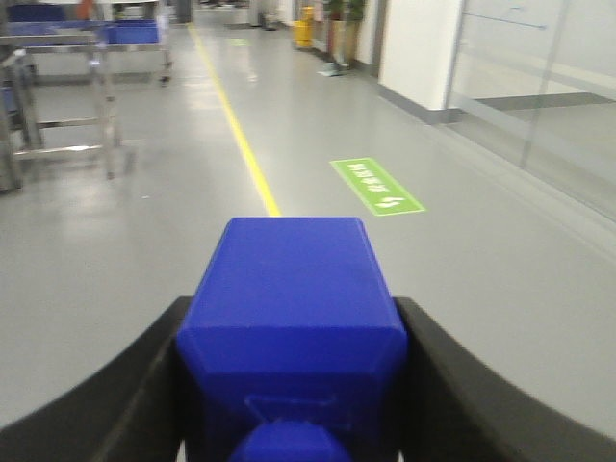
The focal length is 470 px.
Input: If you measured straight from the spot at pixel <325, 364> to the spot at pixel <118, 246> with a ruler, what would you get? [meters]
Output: 2.061 meters.
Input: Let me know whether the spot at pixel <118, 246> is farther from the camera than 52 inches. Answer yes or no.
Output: Yes.
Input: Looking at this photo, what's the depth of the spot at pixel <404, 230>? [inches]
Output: 85.9 inches.
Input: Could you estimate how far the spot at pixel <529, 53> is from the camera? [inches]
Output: 107.7 inches.
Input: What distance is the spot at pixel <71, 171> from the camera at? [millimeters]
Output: 2720 millimeters.
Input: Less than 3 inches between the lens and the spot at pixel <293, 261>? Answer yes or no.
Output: No.
